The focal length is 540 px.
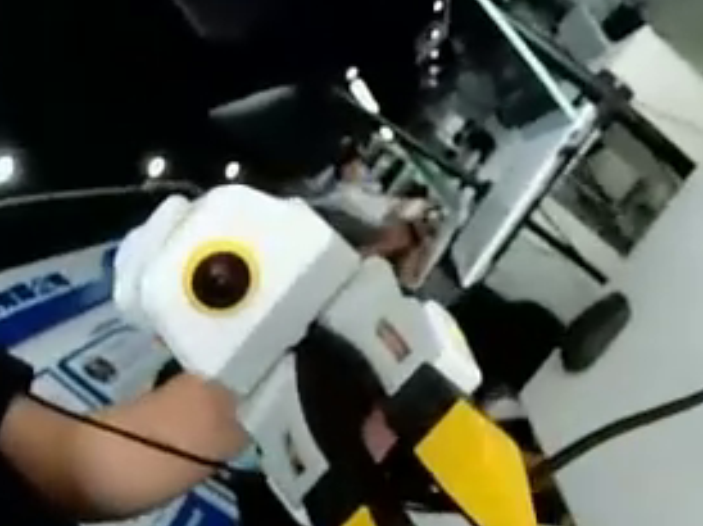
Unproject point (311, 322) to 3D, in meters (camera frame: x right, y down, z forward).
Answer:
(-0.015, 0.021, 0.199)

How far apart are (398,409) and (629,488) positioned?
10.46 inches

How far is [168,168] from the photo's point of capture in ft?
12.397

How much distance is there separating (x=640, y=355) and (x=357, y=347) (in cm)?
35.3

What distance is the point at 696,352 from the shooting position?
0.355m

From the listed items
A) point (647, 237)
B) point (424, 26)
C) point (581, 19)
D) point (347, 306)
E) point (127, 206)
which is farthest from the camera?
point (424, 26)

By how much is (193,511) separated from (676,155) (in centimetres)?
196.2

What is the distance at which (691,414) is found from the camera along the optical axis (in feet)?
1.027

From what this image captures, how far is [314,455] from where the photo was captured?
6.58 inches

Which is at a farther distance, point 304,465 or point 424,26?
point 424,26

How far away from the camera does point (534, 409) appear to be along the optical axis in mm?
560

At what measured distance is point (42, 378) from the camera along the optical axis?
188.1 cm

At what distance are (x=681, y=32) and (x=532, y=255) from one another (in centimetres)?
377.9

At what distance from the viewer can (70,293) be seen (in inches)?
97.02

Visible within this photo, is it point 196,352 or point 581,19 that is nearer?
point 196,352

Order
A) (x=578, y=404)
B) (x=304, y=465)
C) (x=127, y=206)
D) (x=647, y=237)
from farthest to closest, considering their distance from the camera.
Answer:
(x=127, y=206) > (x=647, y=237) > (x=578, y=404) > (x=304, y=465)

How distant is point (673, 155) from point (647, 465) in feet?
1.794

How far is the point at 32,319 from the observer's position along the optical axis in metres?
2.138

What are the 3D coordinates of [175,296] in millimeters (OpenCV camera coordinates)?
(-57, 9, 168)

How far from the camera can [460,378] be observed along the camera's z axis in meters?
0.163

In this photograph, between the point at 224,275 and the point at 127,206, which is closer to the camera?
the point at 224,275

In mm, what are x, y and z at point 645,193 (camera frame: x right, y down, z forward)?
(1476, -412, 2499)

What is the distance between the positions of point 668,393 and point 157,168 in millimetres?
3827
